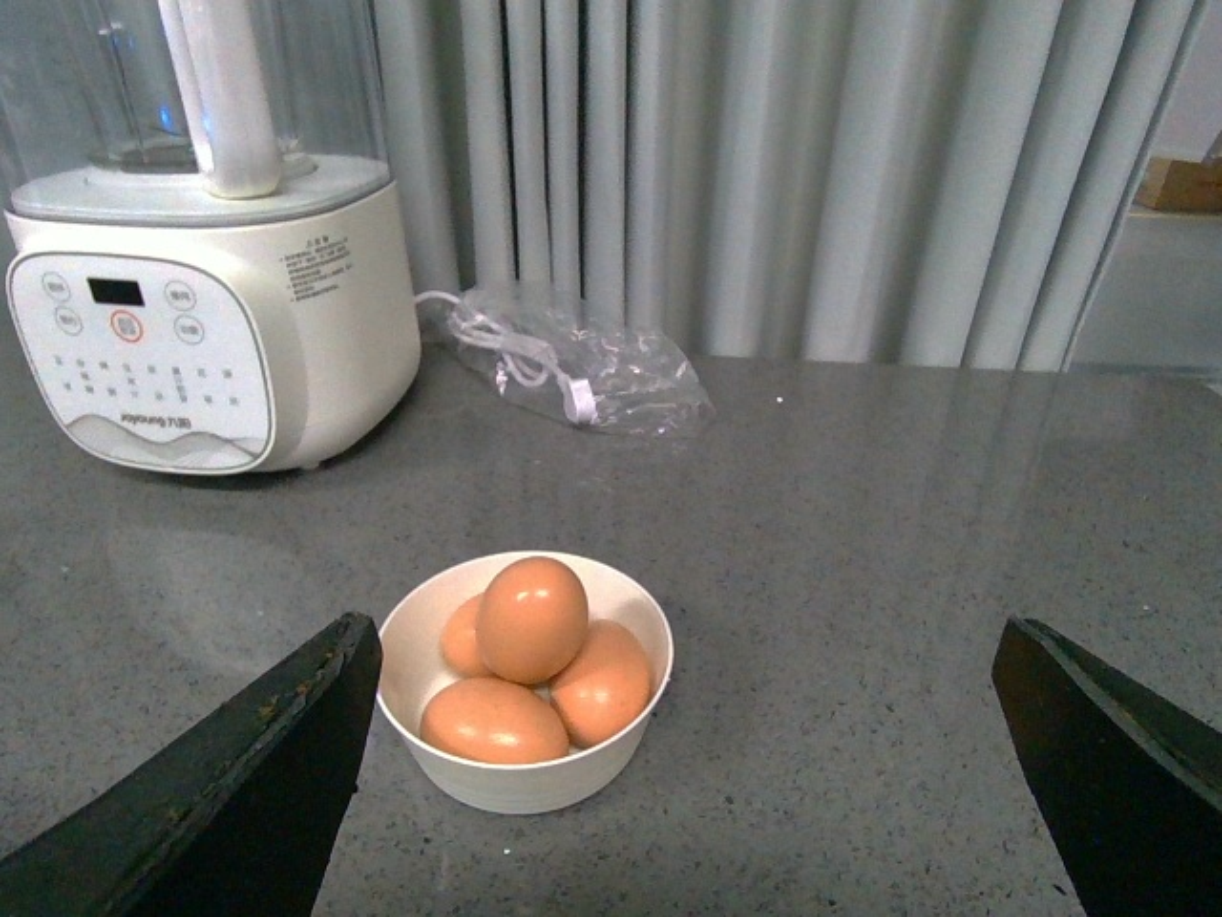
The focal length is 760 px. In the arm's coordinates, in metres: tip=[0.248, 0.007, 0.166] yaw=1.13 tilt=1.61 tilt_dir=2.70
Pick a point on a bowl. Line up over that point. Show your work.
Bowl: pixel (518, 784)
Spot straight below the gripper: below the image
Gap right in the image ≈ -0.045 m
Gap up in the image ≈ 0.106 m
Image right, in the arm's axes = (cos(yaw), sin(yaw)) = (cos(1.13), sin(1.13)) = (0.427, 0.904)
Image up, in the arm's axes = (-sin(yaw), cos(yaw)) = (-0.904, 0.427)
Move = gap right × image right + gap up × image up = -0.045 × (0.427, 0.904) + 0.106 × (-0.904, 0.427) = (-0.115, 0.005) m
Goal = tip + move = (0.248, 0.007) + (-0.115, 0.005) = (0.133, 0.012) m
Length of the move = √((-0.115)² + 0.005²) = 0.115 m
Lined up before moving (within 0.02 m)? 0.115 ≥ 0.02, so no
